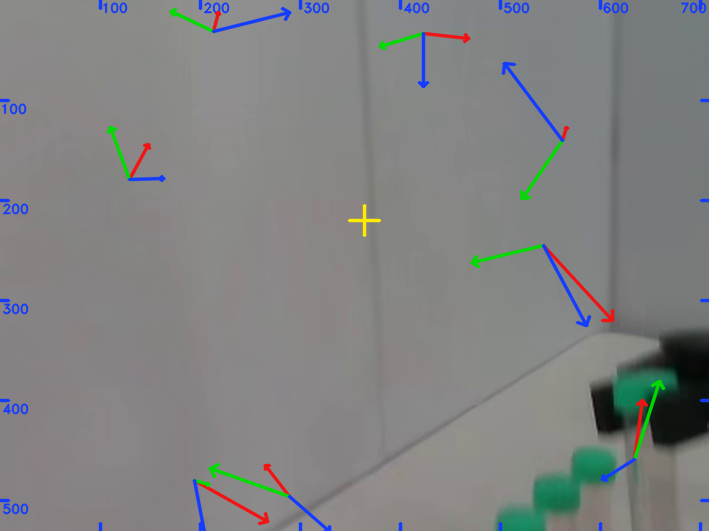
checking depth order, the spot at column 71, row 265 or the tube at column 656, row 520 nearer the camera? the tube at column 656, row 520
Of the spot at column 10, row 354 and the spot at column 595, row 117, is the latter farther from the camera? yes
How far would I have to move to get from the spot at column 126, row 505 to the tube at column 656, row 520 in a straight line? 285 millimetres
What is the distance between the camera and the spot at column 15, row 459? 471 millimetres
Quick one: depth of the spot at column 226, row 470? 586 millimetres
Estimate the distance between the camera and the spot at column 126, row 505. 530 millimetres
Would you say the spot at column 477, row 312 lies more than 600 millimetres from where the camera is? yes
